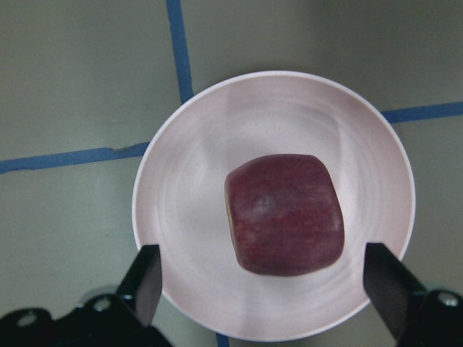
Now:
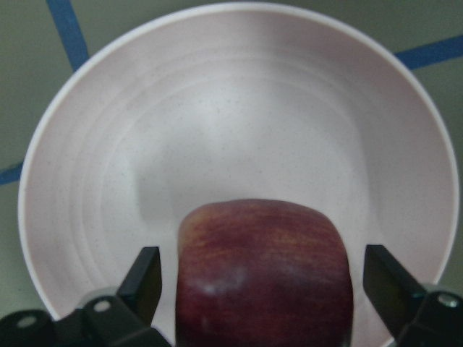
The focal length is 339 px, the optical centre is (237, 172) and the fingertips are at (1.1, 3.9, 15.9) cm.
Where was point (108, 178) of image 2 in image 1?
[187, 165]
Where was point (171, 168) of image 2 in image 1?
[229, 163]
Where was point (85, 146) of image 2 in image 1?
[179, 142]
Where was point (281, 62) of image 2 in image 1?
[310, 106]
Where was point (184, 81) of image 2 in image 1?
[248, 110]
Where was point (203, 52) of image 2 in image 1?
[265, 96]
